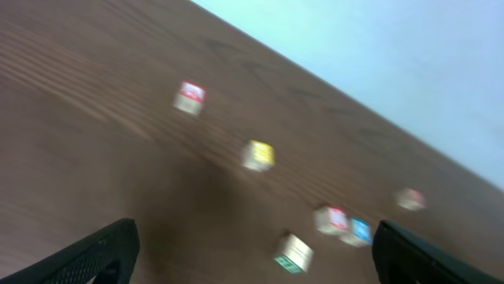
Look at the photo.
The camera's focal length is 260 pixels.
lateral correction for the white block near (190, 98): Left.
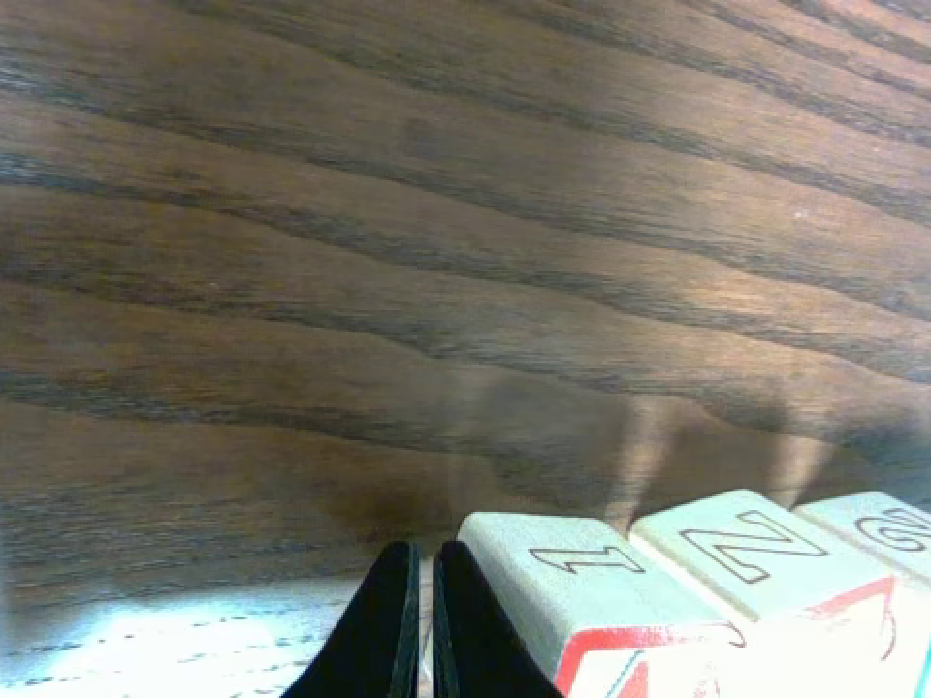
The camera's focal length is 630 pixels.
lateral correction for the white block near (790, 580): Right.
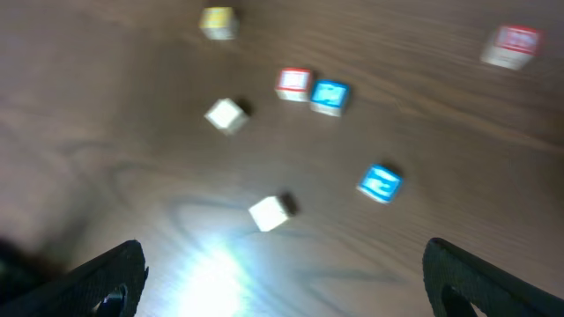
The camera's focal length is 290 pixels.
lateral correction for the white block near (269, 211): Left.
